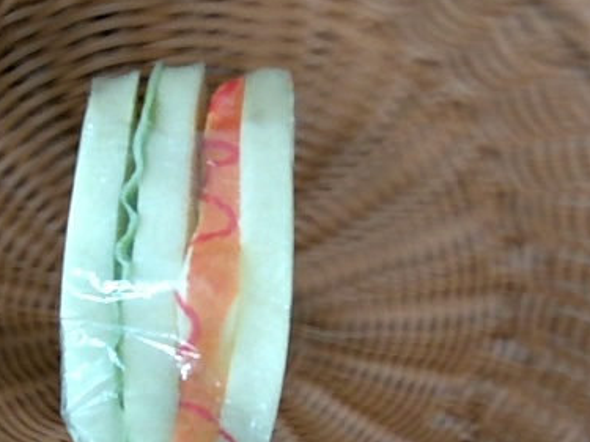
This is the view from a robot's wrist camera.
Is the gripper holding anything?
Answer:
No gripper is visible in the photo, so nothing can be seen being held.
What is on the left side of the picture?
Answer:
It is a sandwich, possibly a toy one, in clear plastic wrap.
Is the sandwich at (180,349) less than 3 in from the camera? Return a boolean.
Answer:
False
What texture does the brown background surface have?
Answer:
It has a woven, wicker-like texture.
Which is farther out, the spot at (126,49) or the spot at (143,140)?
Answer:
spot at (126,49)
